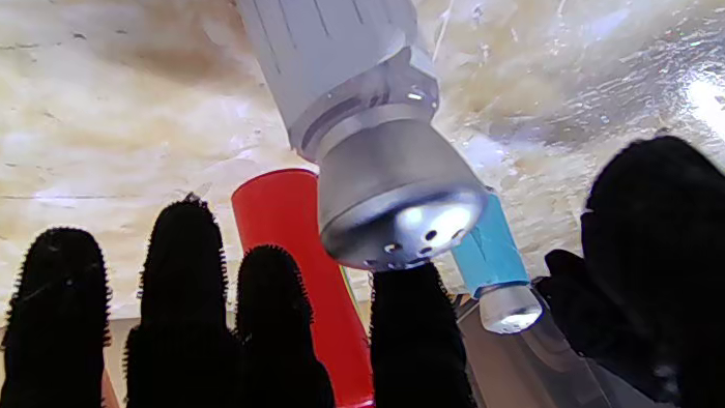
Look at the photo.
Prompt: Identify the one closer to the camera: pixel (506, 395) or pixel (244, 100).
Response: pixel (244, 100)

Prompt: I'd like the distance from the camera to pixel (136, 41). (in inches) Leave out the unit.
Response: 6.8

Prompt: So is pixel (456, 50) further from the camera than 21 inches, would you say? (Y/N)
Response: N.

Prompt: What's the camera depth reading for pixel (721, 157)? (in inches) Leave out the unit.
Response: 20.1

Prompt: Tell me the distance from the viewpoint to pixel (54, 103). (in inches) Leave out the unit.
Response: 7.3

